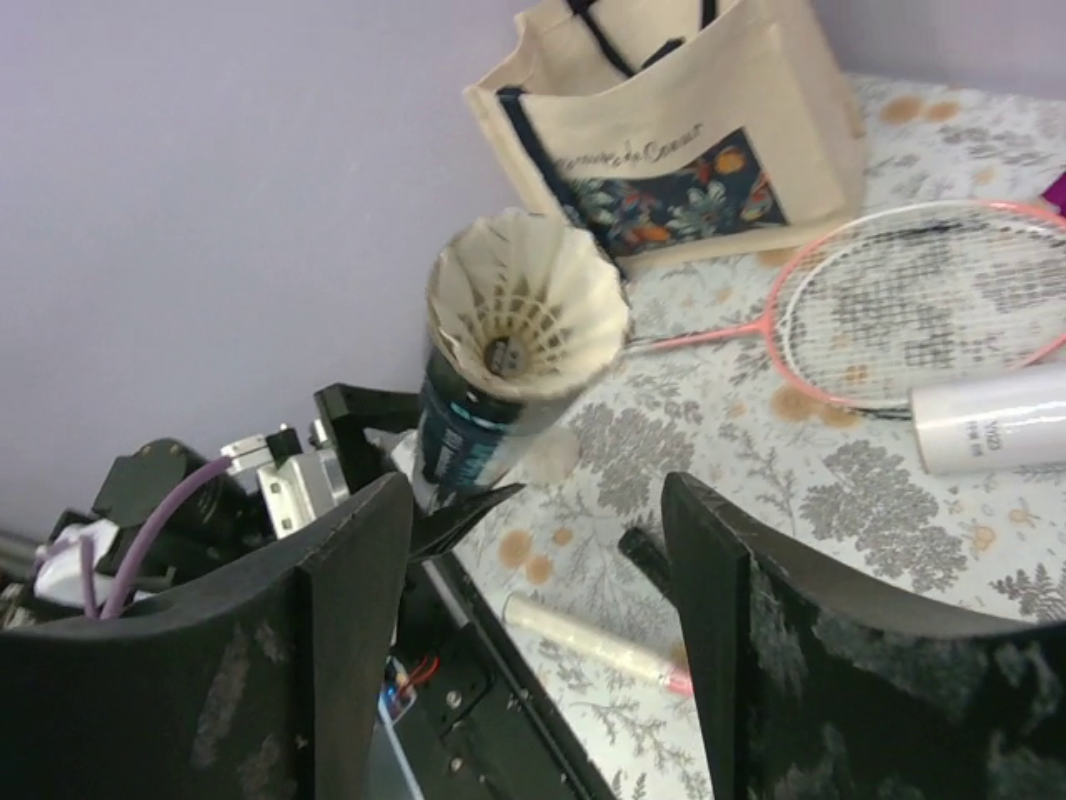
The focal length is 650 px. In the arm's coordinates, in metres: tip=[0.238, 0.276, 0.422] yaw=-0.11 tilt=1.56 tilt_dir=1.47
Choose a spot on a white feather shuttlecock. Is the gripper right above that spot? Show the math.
White feather shuttlecock: pixel (525, 309)
Spot straight below the gripper: (873, 774)
Gap right in the image ≈ -0.021 m
Gap up in the image ≈ 0.099 m
Image right, in the arm's axes = (cos(yaw), sin(yaw)) = (cos(-0.11), sin(-0.11)) = (0.994, -0.110)
Image up, in the arm's axes = (-sin(yaw), cos(yaw)) = (0.110, 0.994)
Move = gap right × image right + gap up × image up = -0.021 × (0.994, -0.110) + 0.099 × (0.110, 0.994) = (-0.010, 0.101) m
Target = tip + move = (0.238, 0.276) + (-0.010, 0.101) = (0.228, 0.377) m
Distance to move = √((-0.010)² + 0.101²) = 0.101 m
Lined up (within 0.02 m)? 0.101 ≥ 0.02, so no
